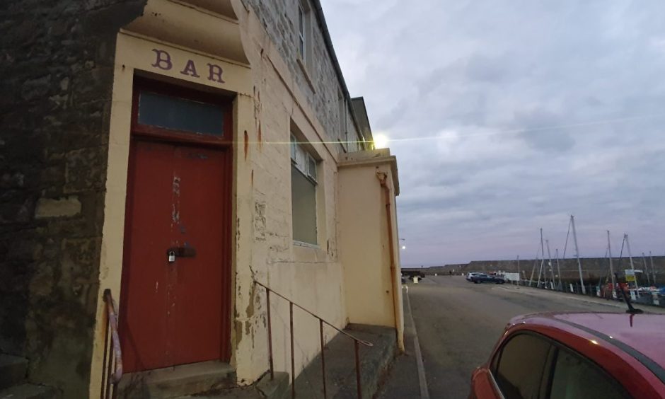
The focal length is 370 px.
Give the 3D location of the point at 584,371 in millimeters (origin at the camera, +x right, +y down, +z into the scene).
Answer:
(1182, 807, 1712)

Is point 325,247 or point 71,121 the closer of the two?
point 71,121

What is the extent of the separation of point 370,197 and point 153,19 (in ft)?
20.3

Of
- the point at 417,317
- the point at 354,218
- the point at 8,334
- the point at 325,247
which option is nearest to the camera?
the point at 8,334

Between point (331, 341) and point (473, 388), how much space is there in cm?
424

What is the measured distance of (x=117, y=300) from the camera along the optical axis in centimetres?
316

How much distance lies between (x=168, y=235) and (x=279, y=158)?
191 centimetres

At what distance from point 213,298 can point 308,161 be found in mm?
3913

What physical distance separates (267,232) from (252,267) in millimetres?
618

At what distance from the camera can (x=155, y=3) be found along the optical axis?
368cm

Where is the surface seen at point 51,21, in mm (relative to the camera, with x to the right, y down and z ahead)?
(-3052, -1931, 3965)

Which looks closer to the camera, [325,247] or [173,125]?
[173,125]

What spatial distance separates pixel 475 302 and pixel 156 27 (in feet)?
67.2

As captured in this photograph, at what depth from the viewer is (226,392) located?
3295 mm

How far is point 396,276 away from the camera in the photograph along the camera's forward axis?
8.48 m

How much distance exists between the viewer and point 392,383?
6230mm

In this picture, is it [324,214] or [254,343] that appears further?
[324,214]

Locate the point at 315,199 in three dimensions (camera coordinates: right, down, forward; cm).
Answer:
(-35, -1, 761)

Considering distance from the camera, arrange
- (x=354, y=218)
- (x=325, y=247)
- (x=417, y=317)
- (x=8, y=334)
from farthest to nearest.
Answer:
1. (x=417, y=317)
2. (x=354, y=218)
3. (x=325, y=247)
4. (x=8, y=334)

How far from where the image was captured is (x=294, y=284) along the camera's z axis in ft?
16.8

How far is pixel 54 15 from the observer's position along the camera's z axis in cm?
397

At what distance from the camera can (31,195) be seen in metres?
3.60

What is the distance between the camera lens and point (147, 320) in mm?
3398
